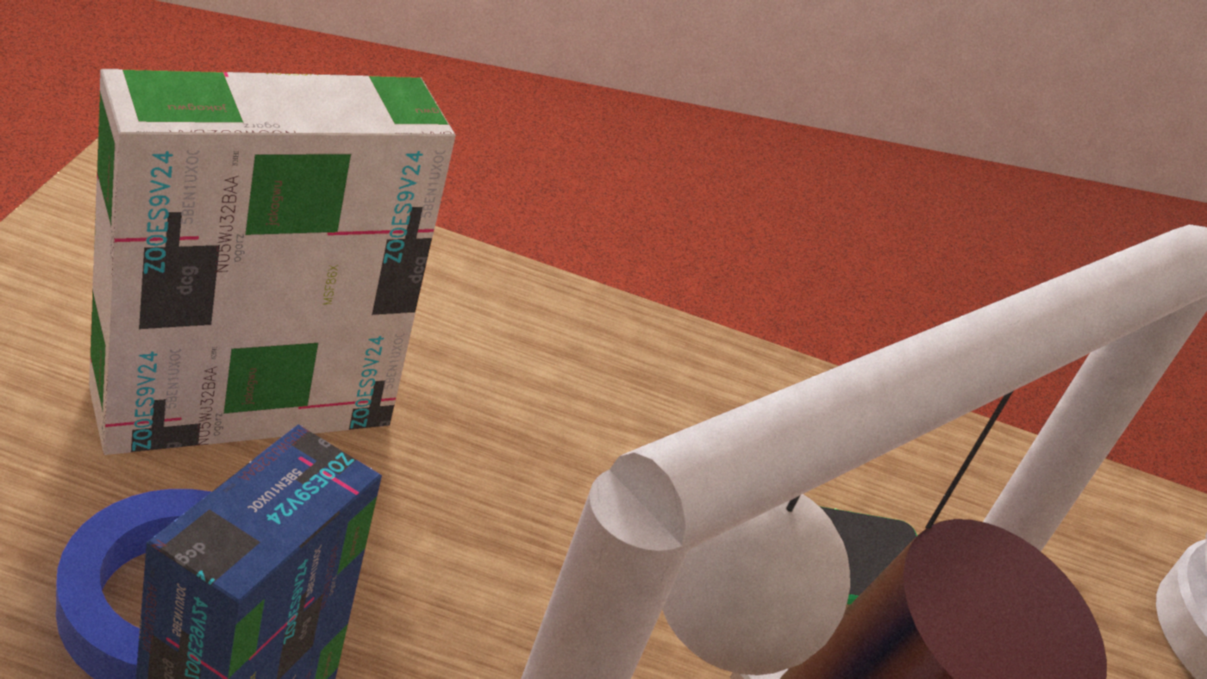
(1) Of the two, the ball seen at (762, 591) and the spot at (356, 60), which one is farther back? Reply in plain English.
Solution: The spot at (356, 60) is more distant.
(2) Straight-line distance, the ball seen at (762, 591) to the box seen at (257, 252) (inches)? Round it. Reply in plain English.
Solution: Approximately 16 in.
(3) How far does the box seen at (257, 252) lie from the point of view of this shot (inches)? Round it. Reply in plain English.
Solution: 27 in.
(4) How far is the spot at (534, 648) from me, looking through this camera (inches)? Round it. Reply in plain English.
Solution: About 13 in from the camera.
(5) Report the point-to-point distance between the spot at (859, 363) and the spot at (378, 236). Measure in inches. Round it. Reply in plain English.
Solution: Somewhere around 16 in.
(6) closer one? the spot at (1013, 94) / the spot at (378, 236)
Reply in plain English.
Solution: The spot at (378, 236) is closer to the camera.
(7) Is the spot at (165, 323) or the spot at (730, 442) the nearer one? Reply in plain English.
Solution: The spot at (730, 442) is the nearer one.
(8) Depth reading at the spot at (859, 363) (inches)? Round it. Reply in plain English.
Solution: 14 in.
